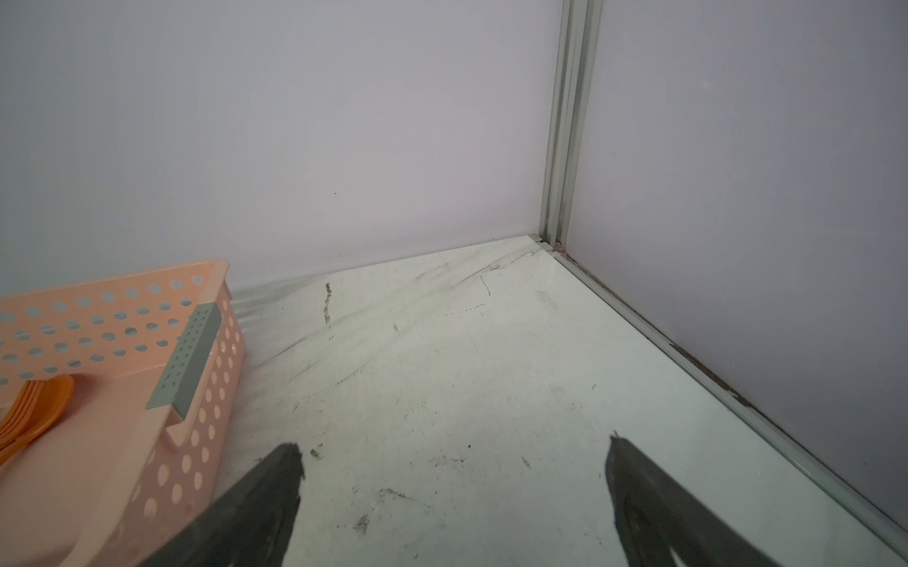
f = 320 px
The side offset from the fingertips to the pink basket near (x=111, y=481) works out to 12.4 centimeters to the left.
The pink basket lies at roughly 11.8 centimeters from the camera.
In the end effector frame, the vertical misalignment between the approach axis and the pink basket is 3.0 centimeters down.
